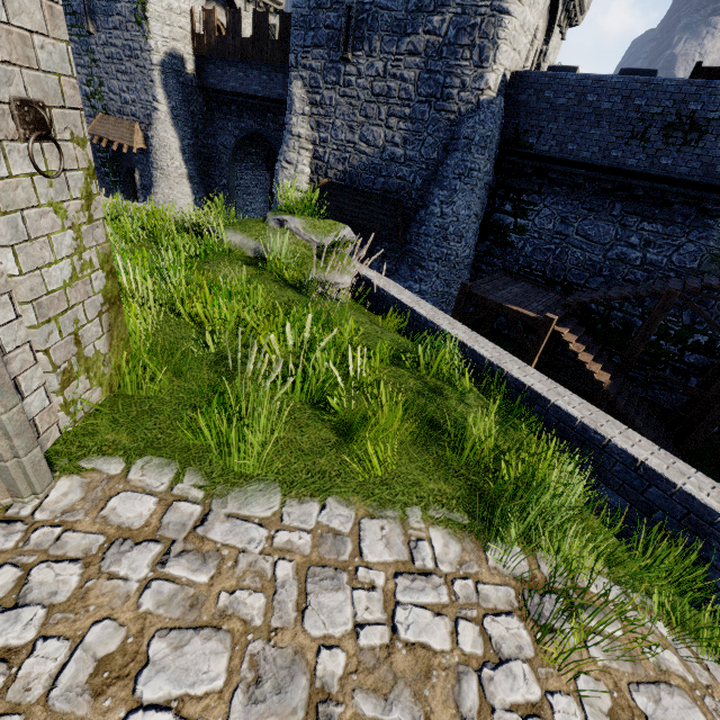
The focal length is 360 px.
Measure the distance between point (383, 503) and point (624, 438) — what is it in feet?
10.9

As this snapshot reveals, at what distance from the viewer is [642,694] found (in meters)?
2.13

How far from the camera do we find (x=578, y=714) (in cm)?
199

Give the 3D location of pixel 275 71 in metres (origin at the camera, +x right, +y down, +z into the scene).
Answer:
(-4.77, -16.22, 20.23)

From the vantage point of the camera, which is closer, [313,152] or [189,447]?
[189,447]

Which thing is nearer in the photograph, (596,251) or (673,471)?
(673,471)

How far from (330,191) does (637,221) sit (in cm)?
1287

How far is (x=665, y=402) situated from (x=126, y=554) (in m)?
18.1

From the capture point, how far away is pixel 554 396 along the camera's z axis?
489 cm

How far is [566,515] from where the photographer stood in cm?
282

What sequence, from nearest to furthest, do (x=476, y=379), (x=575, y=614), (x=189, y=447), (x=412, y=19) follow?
(x=575, y=614)
(x=189, y=447)
(x=476, y=379)
(x=412, y=19)

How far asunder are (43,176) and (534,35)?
62.7 feet

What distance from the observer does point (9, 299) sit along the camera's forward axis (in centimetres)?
231

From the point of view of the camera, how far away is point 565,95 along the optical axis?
13.0 meters

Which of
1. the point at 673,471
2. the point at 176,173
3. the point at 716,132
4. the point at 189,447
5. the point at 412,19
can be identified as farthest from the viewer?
the point at 176,173

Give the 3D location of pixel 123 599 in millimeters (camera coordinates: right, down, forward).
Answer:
(-1375, 1388, 2090)

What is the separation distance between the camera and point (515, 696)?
2.01m

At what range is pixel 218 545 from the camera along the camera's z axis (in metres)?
2.44

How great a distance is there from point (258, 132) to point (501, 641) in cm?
2694

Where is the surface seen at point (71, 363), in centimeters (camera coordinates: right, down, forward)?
(-230, 3, 287)

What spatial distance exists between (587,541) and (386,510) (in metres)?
1.58

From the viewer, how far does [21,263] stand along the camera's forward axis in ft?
7.57
